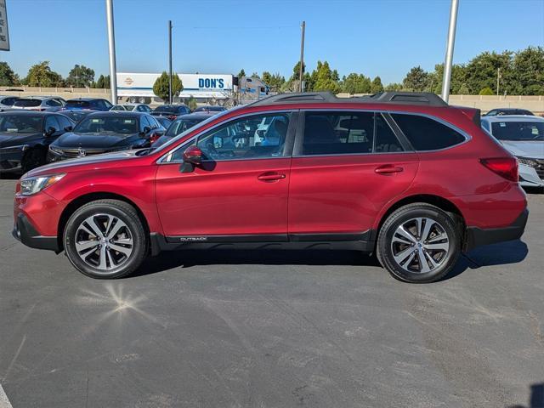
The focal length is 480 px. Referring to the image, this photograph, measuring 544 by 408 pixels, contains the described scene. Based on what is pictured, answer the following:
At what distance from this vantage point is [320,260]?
5512 mm

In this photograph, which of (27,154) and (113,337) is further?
(27,154)

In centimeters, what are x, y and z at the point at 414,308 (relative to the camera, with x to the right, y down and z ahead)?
(126, 93, 421)

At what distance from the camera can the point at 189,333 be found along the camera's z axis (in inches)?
145

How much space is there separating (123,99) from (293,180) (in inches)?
2497

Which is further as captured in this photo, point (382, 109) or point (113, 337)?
point (382, 109)

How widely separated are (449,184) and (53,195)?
3.88m

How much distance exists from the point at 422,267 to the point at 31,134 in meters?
9.70

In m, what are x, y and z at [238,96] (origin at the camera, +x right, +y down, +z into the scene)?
(-3.17, -10.15, 44.97)

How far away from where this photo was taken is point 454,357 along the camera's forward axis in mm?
3389

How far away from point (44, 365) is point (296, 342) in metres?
1.75

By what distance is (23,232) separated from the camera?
4777 mm

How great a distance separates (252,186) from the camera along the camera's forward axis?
15.1 ft

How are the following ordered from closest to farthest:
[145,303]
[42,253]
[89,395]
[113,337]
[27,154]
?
[89,395] < [113,337] < [145,303] < [42,253] < [27,154]

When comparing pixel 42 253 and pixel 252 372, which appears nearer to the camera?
pixel 252 372

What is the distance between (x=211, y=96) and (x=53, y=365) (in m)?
61.1

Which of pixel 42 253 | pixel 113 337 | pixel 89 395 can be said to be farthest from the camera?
pixel 42 253

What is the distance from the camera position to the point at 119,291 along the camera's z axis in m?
4.52

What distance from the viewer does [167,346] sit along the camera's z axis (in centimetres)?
348

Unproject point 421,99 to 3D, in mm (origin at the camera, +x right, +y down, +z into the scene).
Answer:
(1592, -1120, 5082)

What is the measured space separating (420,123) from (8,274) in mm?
4499

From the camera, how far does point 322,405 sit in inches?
111

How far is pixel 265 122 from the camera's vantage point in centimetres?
477
